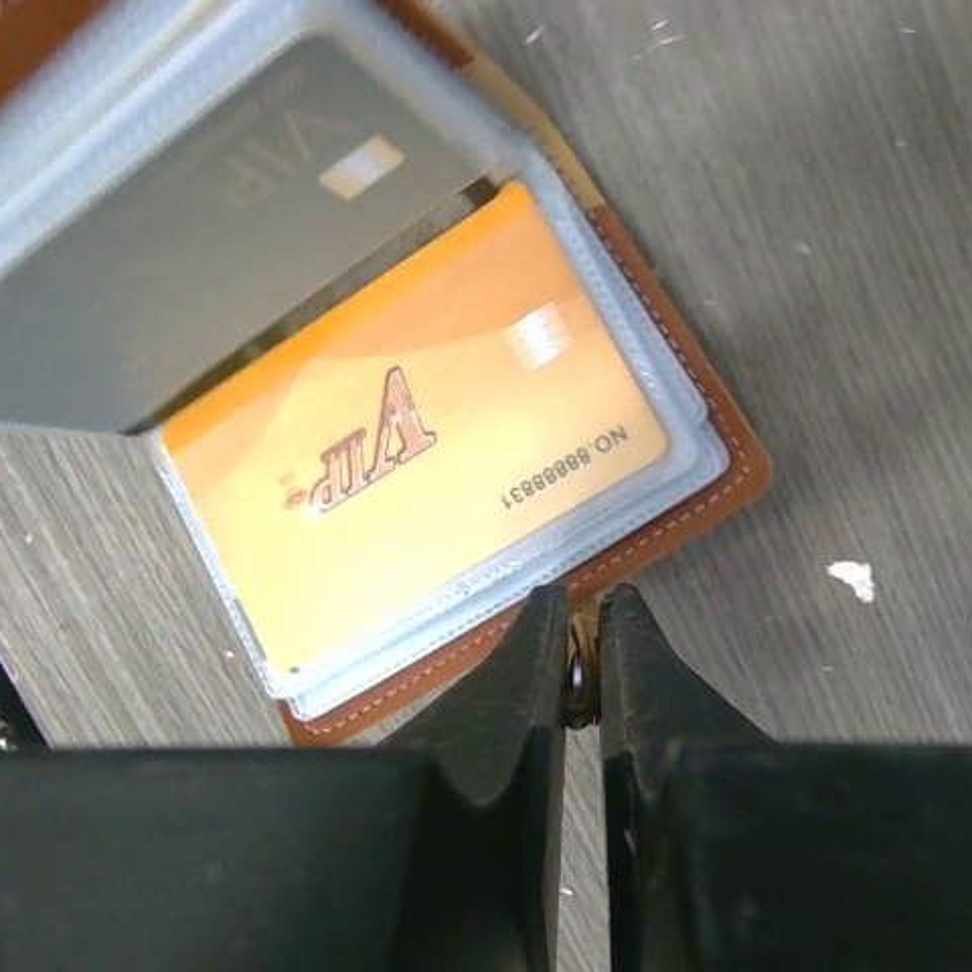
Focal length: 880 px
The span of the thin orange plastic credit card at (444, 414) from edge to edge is 5.1 centimetres.
